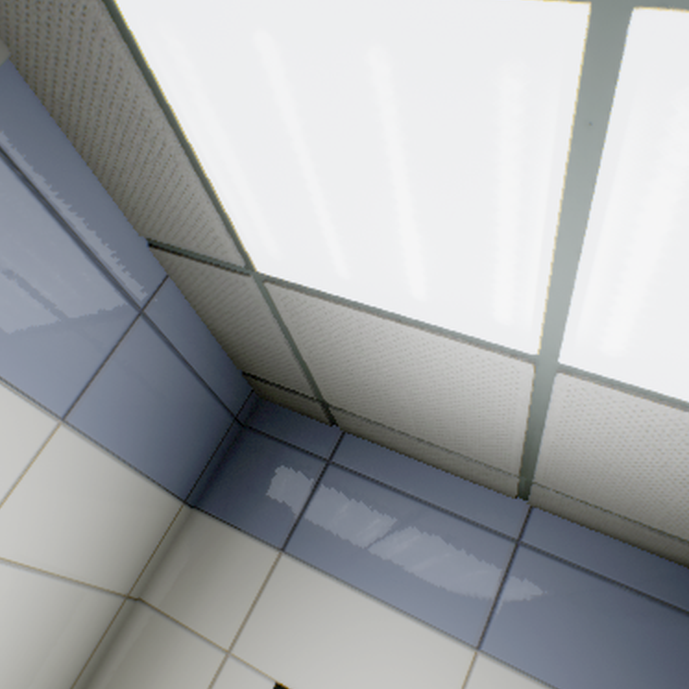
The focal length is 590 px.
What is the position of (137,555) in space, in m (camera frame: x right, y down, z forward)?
(-0.97, 1.00, 2.73)

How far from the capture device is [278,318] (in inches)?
90.0

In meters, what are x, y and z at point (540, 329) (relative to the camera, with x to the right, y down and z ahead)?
(0.51, -0.03, 1.52)

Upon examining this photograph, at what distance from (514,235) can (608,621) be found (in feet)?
6.29

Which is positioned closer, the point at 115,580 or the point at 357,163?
the point at 357,163

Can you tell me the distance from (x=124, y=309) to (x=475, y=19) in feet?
5.60

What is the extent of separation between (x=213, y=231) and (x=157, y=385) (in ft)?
2.95

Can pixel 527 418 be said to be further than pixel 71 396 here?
No

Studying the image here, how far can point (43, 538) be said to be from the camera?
7.21ft

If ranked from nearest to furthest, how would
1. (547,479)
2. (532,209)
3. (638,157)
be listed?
(638,157) → (532,209) → (547,479)

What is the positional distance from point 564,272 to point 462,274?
252 mm

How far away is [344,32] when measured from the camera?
1.07 meters

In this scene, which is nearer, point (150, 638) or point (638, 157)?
point (638, 157)

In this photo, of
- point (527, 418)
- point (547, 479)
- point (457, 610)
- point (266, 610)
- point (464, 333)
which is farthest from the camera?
point (266, 610)

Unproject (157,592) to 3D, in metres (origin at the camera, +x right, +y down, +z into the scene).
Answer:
(-0.91, 1.22, 2.84)

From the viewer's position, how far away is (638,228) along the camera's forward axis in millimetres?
1106

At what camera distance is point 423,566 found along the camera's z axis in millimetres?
2645

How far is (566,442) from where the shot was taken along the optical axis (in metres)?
1.98

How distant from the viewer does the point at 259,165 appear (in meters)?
1.50

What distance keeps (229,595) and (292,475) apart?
0.64 m

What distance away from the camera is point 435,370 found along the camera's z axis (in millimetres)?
1991

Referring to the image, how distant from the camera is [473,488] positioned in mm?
2788

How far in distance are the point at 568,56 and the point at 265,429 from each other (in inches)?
101
